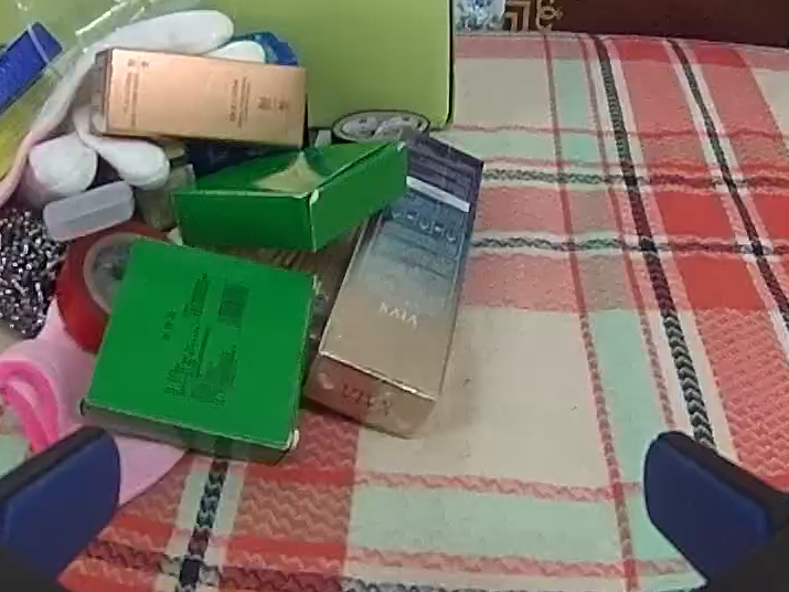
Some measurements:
Quick one: the gold carton seen at (400, 294) wider than 7 centimeters? no
To reach the open light-green box seen at (200, 7), does the gold carton seen at (400, 294) need to go left or right, judging by the image? left
